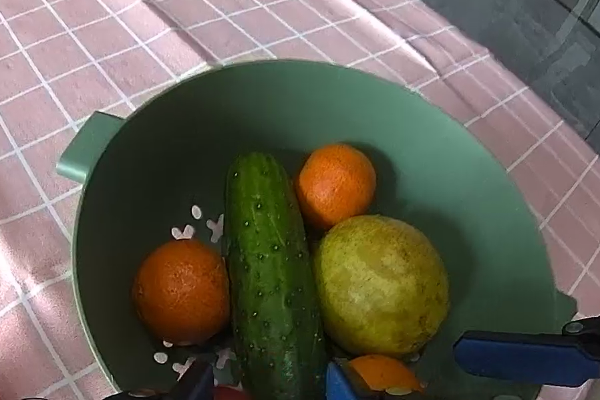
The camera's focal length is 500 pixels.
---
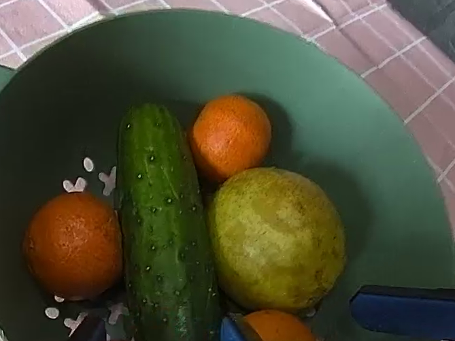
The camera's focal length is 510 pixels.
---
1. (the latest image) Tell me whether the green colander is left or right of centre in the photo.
left
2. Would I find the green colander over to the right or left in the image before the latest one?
left
